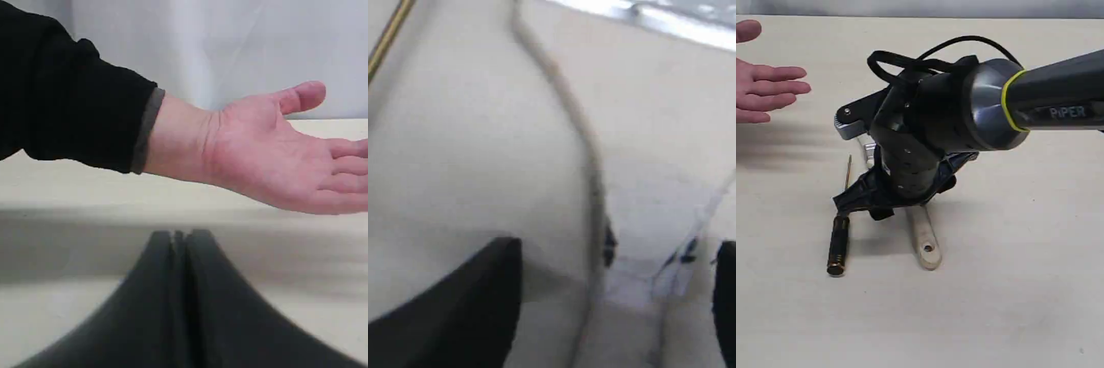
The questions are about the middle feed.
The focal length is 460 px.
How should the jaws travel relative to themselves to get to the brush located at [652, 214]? right 9mm, up 12mm, forward 11mm
